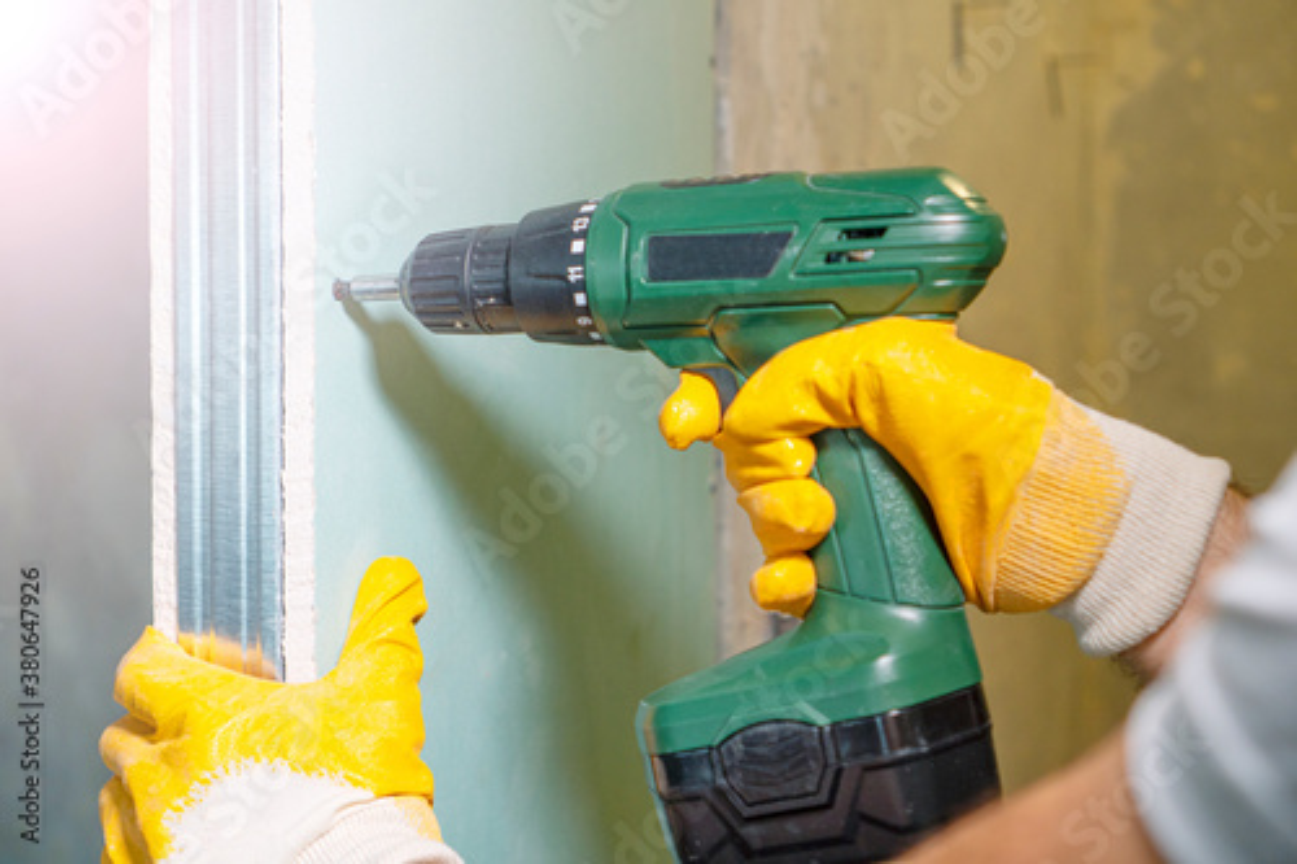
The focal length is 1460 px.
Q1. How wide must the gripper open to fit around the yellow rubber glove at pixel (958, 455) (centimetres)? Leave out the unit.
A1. 9.7

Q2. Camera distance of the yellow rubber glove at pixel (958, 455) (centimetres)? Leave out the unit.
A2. 52.1

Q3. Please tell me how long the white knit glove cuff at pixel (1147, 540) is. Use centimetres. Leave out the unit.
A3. 8.0

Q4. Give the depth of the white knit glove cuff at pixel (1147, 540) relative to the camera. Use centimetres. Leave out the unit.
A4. 52.4

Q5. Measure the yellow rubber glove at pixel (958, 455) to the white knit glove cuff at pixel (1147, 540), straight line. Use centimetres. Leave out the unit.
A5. 7.5

